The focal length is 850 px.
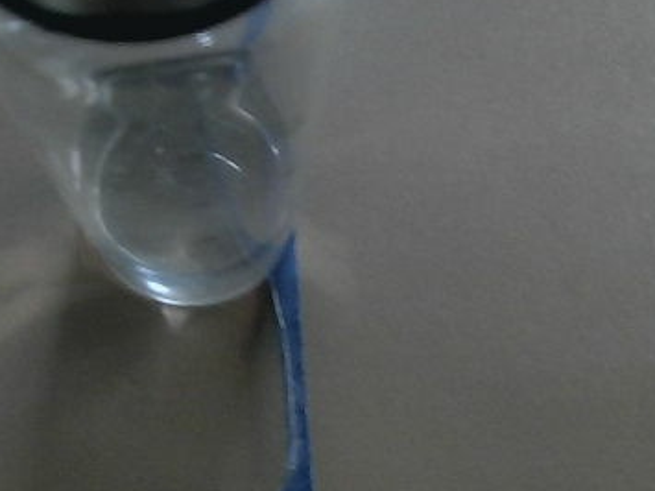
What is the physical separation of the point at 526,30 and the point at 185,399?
15.5cm

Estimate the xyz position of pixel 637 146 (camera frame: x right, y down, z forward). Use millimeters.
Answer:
(95, -30, 269)

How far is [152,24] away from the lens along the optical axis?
0.400 feet

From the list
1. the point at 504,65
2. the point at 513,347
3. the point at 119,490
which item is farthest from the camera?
the point at 504,65

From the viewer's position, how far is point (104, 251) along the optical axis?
0.787ft

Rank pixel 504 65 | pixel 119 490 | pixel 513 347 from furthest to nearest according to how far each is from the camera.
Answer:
1. pixel 504 65
2. pixel 513 347
3. pixel 119 490

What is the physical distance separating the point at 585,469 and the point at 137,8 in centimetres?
18.5

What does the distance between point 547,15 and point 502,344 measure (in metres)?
0.107

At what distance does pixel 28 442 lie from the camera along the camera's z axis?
22.6 cm

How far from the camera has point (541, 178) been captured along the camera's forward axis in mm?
262

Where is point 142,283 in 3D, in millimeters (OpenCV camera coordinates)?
(-52, 11, 239)

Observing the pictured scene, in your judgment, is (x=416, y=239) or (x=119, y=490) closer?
(x=119, y=490)

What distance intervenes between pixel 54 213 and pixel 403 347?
10.7cm

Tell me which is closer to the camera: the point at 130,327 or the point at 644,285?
the point at 130,327

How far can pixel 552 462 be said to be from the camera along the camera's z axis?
242 mm

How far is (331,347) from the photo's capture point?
9.52 inches

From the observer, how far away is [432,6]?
0.271 meters

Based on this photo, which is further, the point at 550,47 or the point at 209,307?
the point at 550,47

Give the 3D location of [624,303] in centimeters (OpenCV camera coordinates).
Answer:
(8.6, 1.7, 25.6)

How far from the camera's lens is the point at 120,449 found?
0.228 meters

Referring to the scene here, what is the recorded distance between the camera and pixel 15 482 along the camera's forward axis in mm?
223

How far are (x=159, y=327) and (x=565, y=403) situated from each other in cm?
11.6

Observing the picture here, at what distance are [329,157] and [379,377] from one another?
0.217 feet
